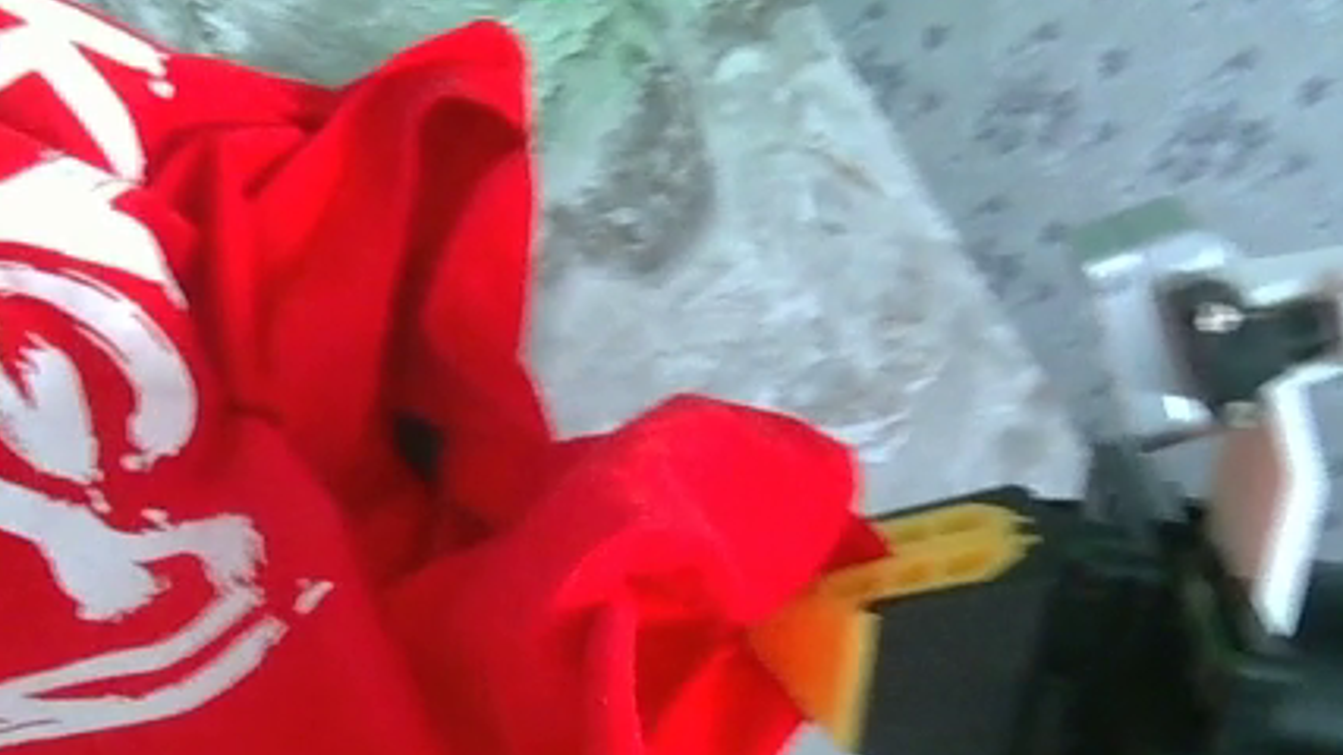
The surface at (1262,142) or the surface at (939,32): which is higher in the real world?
the surface at (1262,142)
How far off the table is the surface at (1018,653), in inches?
~5.2 in
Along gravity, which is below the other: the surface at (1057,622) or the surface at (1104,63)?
the surface at (1104,63)
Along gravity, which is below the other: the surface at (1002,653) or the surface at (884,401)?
the surface at (884,401)
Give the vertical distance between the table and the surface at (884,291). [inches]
~0.0 in
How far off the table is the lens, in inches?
~10.3 in
